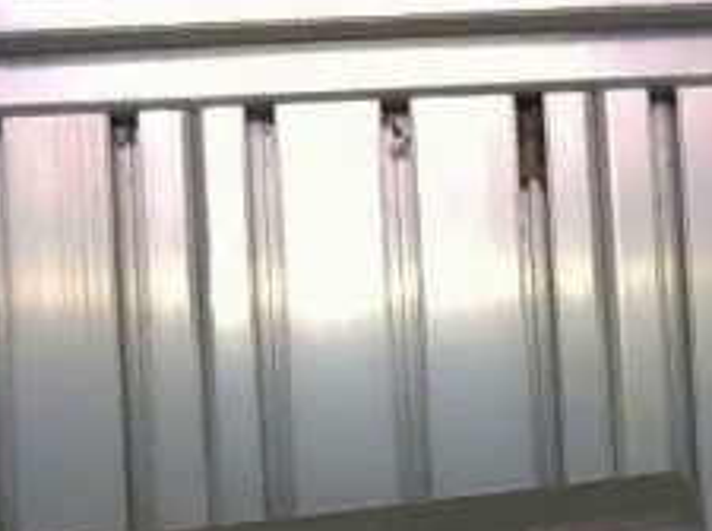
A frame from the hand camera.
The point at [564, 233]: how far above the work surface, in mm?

0

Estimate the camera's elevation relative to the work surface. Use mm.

369

